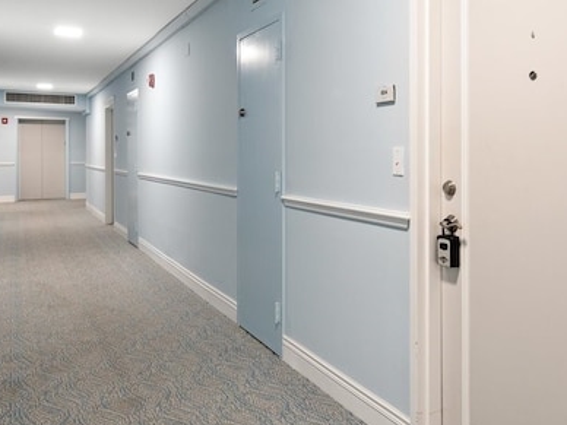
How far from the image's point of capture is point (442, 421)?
225cm

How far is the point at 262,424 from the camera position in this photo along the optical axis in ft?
8.59

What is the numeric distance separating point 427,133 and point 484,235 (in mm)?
456

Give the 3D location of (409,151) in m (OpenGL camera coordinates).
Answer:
(0.52, 0.25, -2.17)

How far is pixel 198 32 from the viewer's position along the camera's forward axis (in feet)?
16.5

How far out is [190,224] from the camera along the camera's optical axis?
5.35 meters

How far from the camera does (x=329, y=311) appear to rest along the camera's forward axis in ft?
9.49

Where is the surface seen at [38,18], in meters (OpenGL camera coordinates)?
(-2.39, 1.93, -5.63)

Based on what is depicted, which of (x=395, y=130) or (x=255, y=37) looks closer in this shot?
(x=395, y=130)

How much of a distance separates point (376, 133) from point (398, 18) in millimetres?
509

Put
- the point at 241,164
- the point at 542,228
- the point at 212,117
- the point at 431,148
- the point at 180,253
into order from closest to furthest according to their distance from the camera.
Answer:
the point at 542,228 < the point at 431,148 < the point at 241,164 < the point at 212,117 < the point at 180,253

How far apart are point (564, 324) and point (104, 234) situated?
8044 mm

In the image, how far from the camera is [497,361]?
1.96 m

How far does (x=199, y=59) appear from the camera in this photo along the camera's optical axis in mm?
4993

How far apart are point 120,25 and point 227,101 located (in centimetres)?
215

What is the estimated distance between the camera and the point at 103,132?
34.7 feet

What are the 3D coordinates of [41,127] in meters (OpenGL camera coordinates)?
(-6.01, 2.17, -14.53)

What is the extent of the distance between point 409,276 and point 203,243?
3010 mm

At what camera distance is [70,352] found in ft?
12.1

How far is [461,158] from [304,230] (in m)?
1.25

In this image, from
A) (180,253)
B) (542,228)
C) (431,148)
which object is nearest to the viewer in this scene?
(542,228)

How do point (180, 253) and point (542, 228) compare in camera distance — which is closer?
point (542, 228)

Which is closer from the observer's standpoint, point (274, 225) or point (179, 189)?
point (274, 225)
